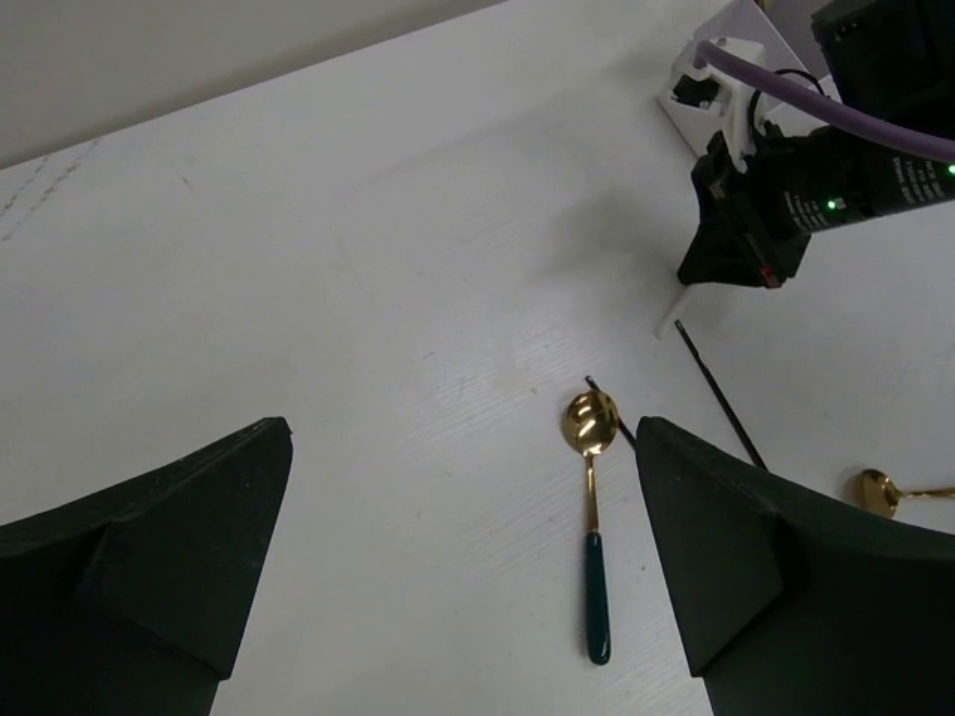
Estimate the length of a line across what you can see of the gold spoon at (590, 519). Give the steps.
Physical span: about 18.1 cm
Endpoints: (590, 391), (590, 658)
Span in pixels = 658 - 391 = 267 px
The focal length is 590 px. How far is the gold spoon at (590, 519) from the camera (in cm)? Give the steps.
Distance = focal length * physical span / span in pixels = 590 * 18.1 / 267 = 40.0 cm
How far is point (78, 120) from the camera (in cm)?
43.5
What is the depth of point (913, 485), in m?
0.45
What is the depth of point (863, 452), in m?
0.46
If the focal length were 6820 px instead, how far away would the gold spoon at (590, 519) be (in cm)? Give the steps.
Distance = focal length * physical span / span in pixels = 6820 * 18.1 / 267 = 462.3 cm
